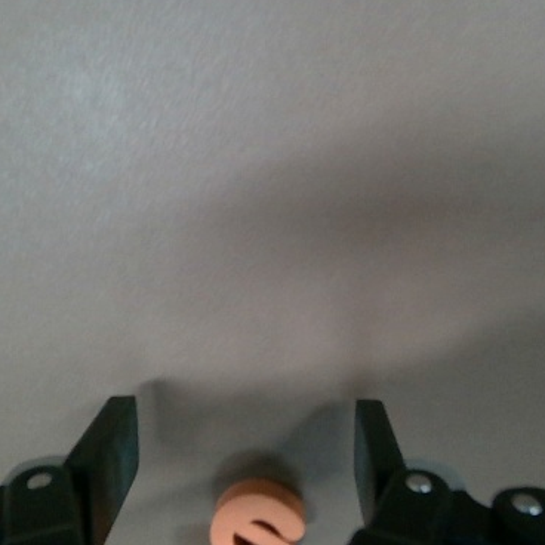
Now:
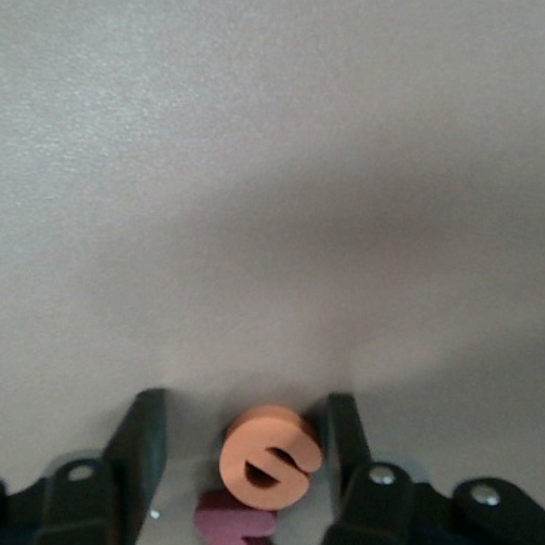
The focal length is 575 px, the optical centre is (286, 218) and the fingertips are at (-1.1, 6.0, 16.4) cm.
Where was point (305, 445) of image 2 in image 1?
[287, 517]
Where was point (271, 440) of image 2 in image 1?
[256, 514]
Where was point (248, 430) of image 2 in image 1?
[234, 505]
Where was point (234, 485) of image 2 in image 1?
out of view
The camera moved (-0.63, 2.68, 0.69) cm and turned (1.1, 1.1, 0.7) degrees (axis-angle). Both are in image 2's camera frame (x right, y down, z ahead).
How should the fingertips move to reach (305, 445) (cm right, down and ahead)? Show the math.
In image 1: (287, 517)
Lens distortion: small
With the camera's turn undone = (287, 517) rotated by (-1.1, -1.1, -0.7) degrees = (280, 531)
Shift in y = 531 - 445 = 86 px
Pixels from centre = 531 - 218 = 313 px
Depth = (focal length * move down - pixels from centre * move ahead) / shift = (575 * 2.68 - 313 * 0.69) / 86 = (1541 - 215.97) / 86 = 1325.03 / 86 = 15.4 cm
Right of the camera = (x - centre x) * depth / focal length = (305 - 286) * 15.4 / 575 = 0.5 cm
Down from the camera = (y - centre y) * depth / focal length = (445 - 218) * 15.4 / 575 = 6.1 cm
Offset = (right, down, depth) - fingertips = (0.5, 6.1, 15.4) - (-1.1, 6.0, 16.4) = (1.6, 0.1, -1.0) cm
Between the fingers? yes
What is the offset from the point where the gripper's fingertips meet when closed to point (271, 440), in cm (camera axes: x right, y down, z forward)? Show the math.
In image 1: (256, 514)
Lens distortion: small
With the camera's turn undone = (256, 514) rotated by (-1.1, -1.1, -0.7) degrees = (248, 529)
Shift in y = 529 - 440 = 89 px
Pixels from centre = 529 - 218 = 311 px
Depth = (focal length * move down - pixels from centre * move ahead) / shift = (575 * 2.68 - 311 * 0.69) / 89 = (1541 - 214.59) / 89 = 1326.41 / 89 = 14.9 cm
Right of the camera = (x - centre x) * depth / focal length = (271 - 286) * 14.9 / 575 = -0.4 cm
Down from the camera = (y - centre y) * depth / focal length = (440 - 218) * 14.9 / 575 = 5.8 cm
Offset = (right, down, depth) - fingertips = (-0.4, 5.8, 14.9) - (-1.1, 6.0, 16.4) = (0.7, -0.2, -1.5) cm
Between the fingers? yes
